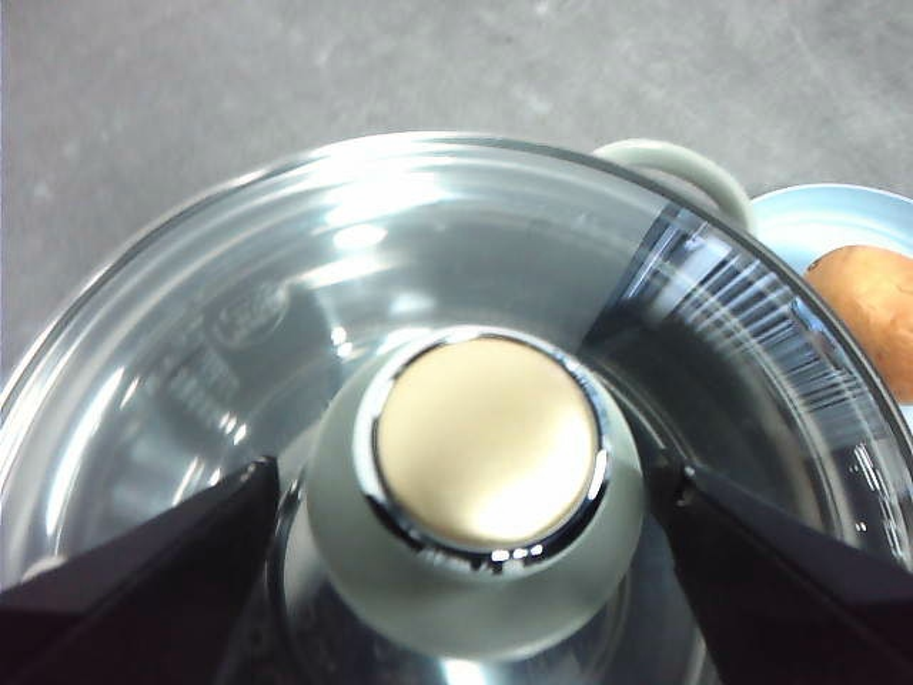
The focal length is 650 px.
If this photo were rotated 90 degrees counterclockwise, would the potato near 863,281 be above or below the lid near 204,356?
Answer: above
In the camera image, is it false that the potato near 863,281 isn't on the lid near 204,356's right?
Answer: yes
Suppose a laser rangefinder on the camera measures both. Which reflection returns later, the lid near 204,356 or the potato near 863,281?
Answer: the potato
